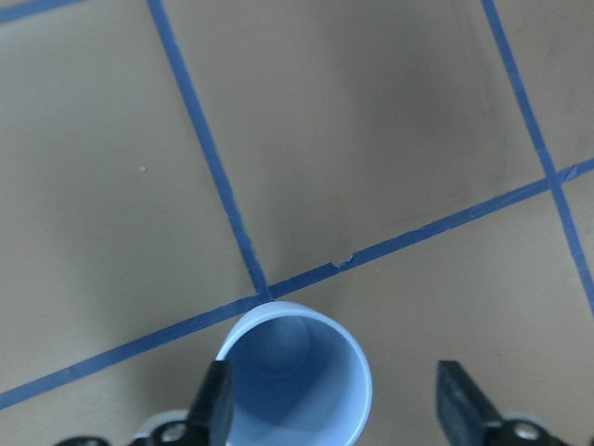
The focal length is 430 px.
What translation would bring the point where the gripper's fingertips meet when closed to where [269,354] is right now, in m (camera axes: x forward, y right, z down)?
(0.139, -0.033, 0.033)

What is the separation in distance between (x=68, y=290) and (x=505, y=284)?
31.5 centimetres

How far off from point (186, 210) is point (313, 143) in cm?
10.2

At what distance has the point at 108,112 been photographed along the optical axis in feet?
0.96

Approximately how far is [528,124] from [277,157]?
19.9cm

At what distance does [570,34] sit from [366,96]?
179 millimetres

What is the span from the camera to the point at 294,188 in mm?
309

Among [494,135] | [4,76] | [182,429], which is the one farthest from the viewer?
[494,135]

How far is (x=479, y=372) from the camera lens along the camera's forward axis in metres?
0.33

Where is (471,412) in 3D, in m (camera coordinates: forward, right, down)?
(0.119, 0.047, 0.052)

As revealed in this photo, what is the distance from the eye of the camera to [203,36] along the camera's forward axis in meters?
0.30

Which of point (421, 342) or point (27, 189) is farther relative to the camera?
point (421, 342)

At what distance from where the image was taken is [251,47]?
12.09 inches

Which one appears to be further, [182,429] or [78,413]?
[78,413]

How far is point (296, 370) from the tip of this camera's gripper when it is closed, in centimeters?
15.0

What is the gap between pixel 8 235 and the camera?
0.28m

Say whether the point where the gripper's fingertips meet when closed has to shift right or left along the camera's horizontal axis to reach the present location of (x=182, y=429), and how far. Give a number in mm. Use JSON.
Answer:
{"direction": "left", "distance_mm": 41}

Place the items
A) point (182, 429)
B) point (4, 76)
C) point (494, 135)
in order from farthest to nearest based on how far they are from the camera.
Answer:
point (494, 135)
point (4, 76)
point (182, 429)

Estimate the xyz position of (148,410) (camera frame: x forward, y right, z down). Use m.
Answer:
(0.292, -0.102, 0.126)

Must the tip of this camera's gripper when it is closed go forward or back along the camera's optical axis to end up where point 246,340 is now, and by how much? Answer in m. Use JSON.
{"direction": "forward", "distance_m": 0.136}

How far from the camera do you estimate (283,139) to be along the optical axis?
1.014ft

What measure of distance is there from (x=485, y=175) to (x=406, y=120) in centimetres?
7.5

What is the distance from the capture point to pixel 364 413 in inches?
8.27

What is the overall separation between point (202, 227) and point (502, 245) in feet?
0.74

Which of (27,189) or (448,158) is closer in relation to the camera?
(27,189)

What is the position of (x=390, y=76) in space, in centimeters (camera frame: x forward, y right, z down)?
(32.1, 6.8, -11.0)

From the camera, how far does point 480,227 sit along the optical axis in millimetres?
328
